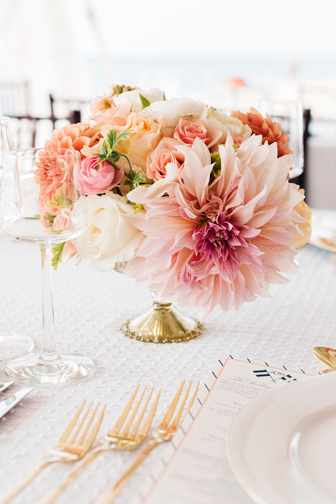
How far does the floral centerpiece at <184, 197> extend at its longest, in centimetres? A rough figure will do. about 27 cm
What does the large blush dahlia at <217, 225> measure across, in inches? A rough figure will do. about 7 in
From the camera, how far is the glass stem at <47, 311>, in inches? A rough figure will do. about 27 in
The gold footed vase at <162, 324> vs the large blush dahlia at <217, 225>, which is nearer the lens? the large blush dahlia
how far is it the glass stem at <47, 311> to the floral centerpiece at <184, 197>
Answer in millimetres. about 177 mm
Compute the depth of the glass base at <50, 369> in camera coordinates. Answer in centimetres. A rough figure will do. about 69 cm
